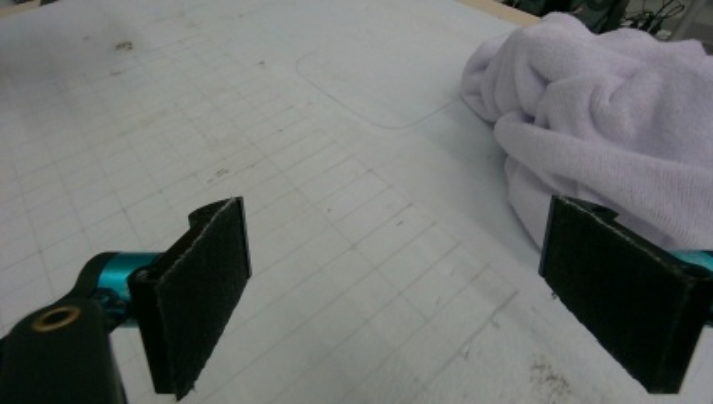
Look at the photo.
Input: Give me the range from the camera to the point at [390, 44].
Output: 36.1 centimeters
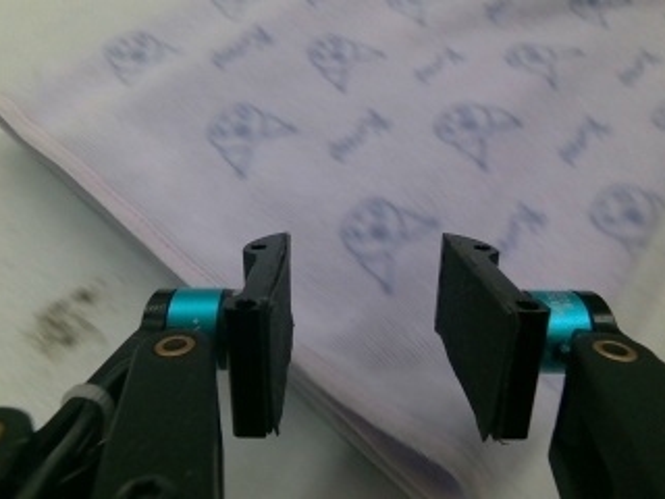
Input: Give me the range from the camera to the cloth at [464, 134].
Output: 17.9 centimeters
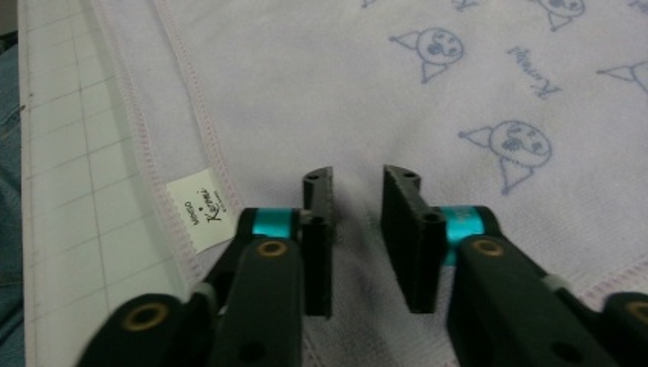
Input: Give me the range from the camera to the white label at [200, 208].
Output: 12.3 centimeters
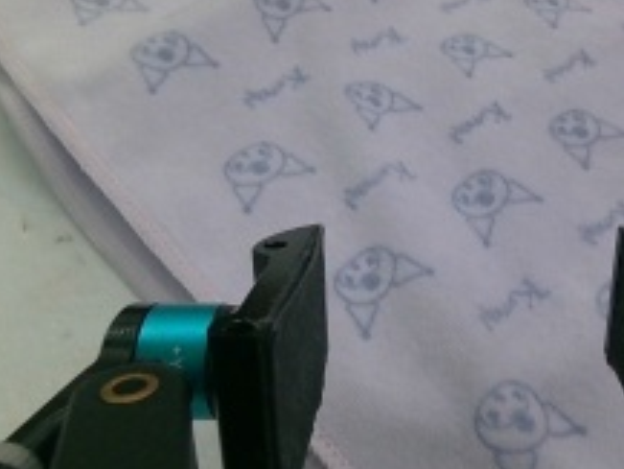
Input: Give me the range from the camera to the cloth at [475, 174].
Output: 22.1 centimeters
